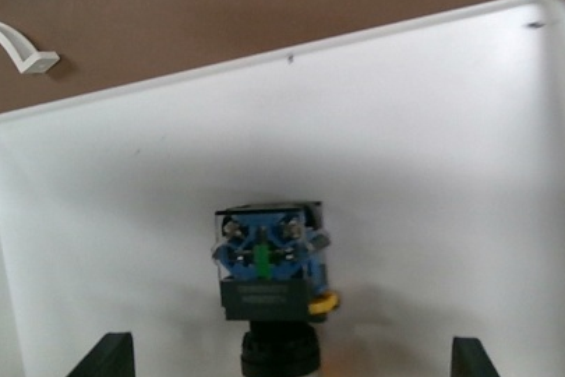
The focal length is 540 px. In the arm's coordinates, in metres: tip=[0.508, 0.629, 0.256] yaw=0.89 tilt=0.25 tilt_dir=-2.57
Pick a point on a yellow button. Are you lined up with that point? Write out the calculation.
Yellow button: pixel (274, 302)
Where the gripper would land: (323, 311)
Error right in the image: about -0.017 m
Error up in the image: about 0.005 m
Image right, in the arm's axes = (cos(yaw), sin(yaw)) = (cos(0.89), sin(0.89)) = (0.629, 0.777)
Image up, in the arm's axes = (-sin(yaw), cos(yaw)) = (-0.777, 0.629)
Move = error right * image right + error up * image up = -0.017 * (0.629, 0.777) + 0.005 * (-0.777, 0.629) = (-0.015, -0.010) m
New position = tip + move = (0.508, 0.629) + (-0.015, -0.010) = (0.493, 0.619) m
Length of the move = sqrt((-0.015)^2 + (-0.010)^2) = 0.018 m
Lined up (within 0.02 m)? 0.018 < 0.02, so yes
